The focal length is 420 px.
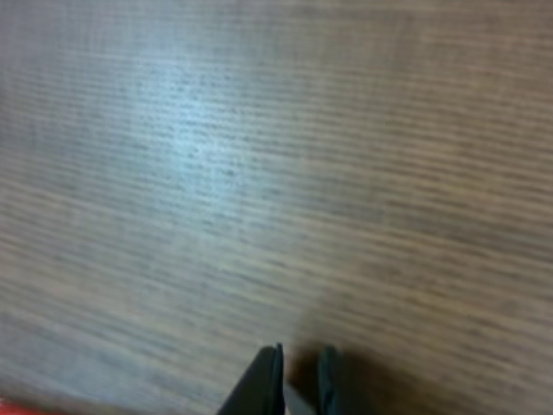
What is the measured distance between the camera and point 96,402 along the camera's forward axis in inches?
4.73

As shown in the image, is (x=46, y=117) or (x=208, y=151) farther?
(x=46, y=117)

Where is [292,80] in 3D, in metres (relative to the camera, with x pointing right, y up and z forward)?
(0.004, 0.033, 0.107)

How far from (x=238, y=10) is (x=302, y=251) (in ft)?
0.22

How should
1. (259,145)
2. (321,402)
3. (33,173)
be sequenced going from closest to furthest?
(321,402)
(259,145)
(33,173)

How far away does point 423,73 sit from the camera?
0.315ft

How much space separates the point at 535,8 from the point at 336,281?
0.250 ft

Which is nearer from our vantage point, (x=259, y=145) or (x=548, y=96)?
(x=548, y=96)

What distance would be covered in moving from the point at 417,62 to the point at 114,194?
0.09m

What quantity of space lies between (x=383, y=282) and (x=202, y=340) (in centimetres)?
5.0

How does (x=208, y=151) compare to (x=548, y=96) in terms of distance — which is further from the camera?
(x=208, y=151)

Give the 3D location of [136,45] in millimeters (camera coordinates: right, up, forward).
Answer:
(-41, 48, 126)

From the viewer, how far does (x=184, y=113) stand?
0.387 feet

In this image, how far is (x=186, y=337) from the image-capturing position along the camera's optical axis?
0.11 meters

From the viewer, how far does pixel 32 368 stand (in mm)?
130

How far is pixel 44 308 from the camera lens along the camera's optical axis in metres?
0.13

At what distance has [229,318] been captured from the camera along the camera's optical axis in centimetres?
10.8

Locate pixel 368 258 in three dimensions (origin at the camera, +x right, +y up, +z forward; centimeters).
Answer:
(2.2, -1.2, 9.7)

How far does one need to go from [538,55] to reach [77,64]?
5.05 inches

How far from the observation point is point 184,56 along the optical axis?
11.9 cm

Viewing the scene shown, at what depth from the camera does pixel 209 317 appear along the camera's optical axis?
0.361 feet

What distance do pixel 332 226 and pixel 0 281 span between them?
0.361 ft

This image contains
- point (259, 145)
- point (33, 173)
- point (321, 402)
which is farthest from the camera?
point (33, 173)
